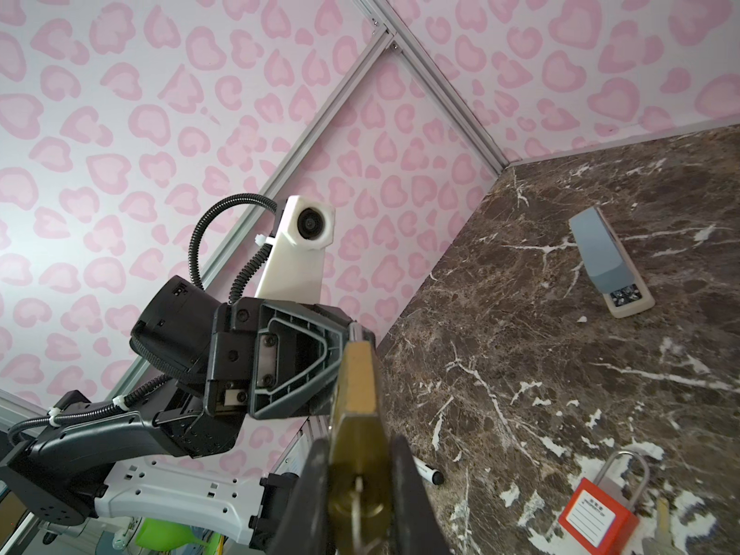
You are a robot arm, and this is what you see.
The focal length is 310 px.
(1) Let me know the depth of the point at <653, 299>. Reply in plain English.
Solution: In this image, the depth of the point at <653, 299> is roughly 0.348 m.
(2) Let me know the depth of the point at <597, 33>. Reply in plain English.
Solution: In this image, the depth of the point at <597, 33> is roughly 0.455 m.
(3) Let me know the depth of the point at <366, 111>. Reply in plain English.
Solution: In this image, the depth of the point at <366, 111> is roughly 0.699 m.
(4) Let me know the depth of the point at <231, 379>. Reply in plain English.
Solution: In this image, the depth of the point at <231, 379> is roughly 0.189 m.
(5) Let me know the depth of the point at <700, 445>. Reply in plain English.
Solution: In this image, the depth of the point at <700, 445> is roughly 0.265 m.
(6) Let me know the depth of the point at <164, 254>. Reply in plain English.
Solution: In this image, the depth of the point at <164, 254> is roughly 0.619 m.
